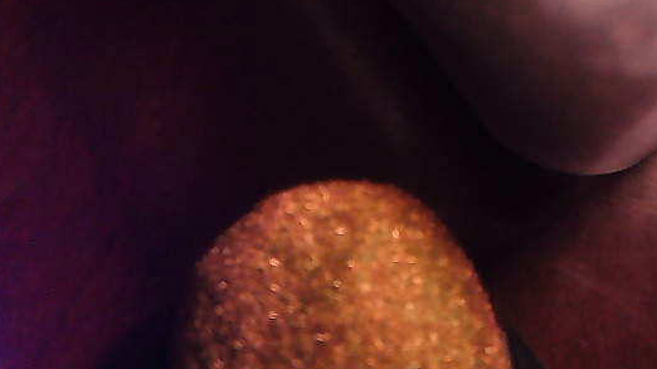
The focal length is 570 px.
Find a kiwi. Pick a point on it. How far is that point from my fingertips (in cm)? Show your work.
Where the fingertips would meet: pixel (351, 337), depth ≈ 9.6 cm
Kiwi: pixel (337, 304), depth ≈ 7.7 cm
Ahead = object depth − fingertip depth = 7.7 − 9.6 = -1.9 cm
Right of the fingertips ≈ 0.0 cm
Down from the fingertips ≈ -1.2 cm
Distance = √(ahead² + right² + down²) = √((-1.9)² + 0.0² + (-1.2)²) = 2.2 cm
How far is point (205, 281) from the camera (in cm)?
8.4
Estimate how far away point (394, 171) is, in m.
0.142
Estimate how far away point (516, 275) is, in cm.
13.5
